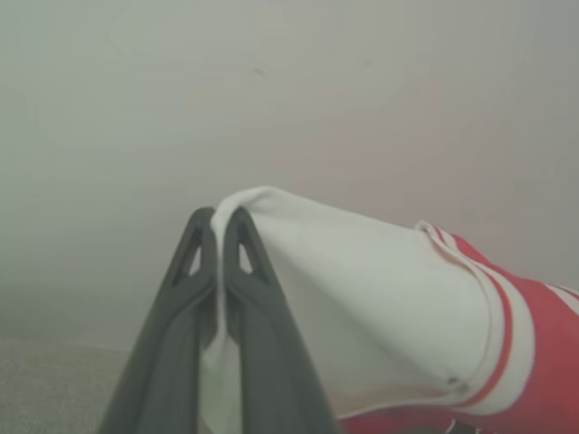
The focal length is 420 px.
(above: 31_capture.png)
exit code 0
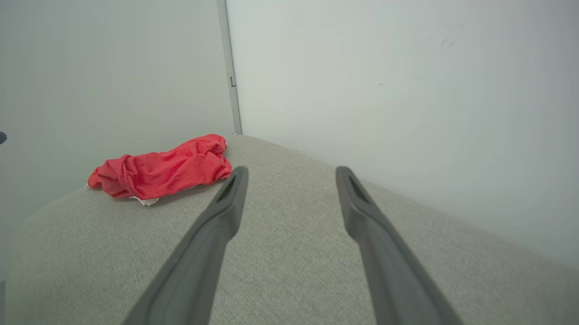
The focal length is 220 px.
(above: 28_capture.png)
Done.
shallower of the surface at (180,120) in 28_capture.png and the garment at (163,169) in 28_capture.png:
the garment at (163,169) in 28_capture.png
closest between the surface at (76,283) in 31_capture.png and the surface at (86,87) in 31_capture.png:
the surface at (86,87) in 31_capture.png
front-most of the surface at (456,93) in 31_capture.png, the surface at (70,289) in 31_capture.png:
the surface at (456,93) in 31_capture.png
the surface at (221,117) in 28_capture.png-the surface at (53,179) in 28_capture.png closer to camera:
the surface at (53,179) in 28_capture.png
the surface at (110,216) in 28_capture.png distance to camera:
0.33 metres
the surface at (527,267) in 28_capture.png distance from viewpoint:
0.26 metres
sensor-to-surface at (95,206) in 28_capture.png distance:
0.36 metres
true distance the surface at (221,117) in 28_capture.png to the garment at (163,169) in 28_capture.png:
0.53 metres
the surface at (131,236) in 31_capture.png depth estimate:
0.37 metres
